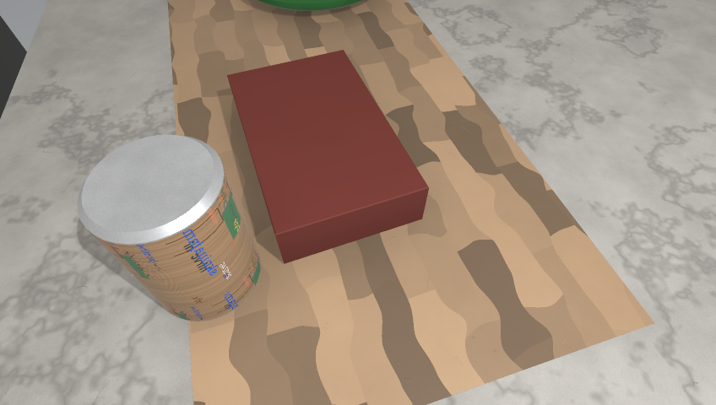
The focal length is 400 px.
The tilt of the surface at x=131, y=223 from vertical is 90 degrees.
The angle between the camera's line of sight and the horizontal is 53 degrees.
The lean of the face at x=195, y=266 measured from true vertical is 0 degrees.
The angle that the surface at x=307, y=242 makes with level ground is 90 degrees.
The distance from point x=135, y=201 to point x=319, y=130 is 16 centimeters.
